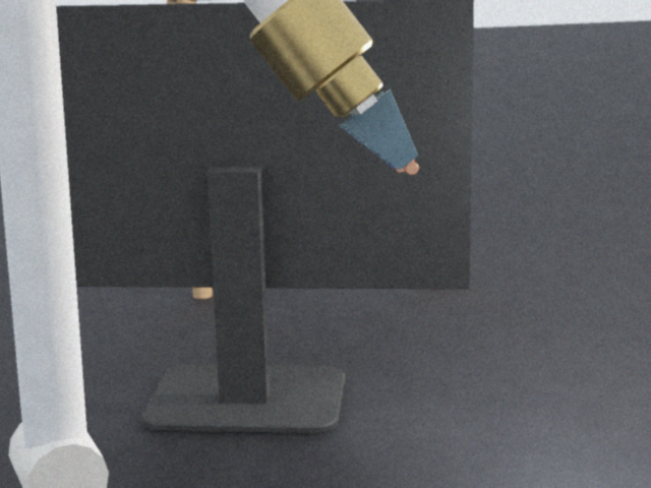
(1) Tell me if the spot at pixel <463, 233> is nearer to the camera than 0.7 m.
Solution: No
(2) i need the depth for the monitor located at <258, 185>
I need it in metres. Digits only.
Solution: 1.20
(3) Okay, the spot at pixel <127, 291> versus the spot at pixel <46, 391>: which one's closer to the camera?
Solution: spot at pixel <46, 391>
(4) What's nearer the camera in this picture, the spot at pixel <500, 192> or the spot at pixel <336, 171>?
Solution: spot at pixel <336, 171>
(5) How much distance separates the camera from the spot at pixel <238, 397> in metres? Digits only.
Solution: 1.27
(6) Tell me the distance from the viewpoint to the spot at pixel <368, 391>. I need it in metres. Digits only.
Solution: 1.32
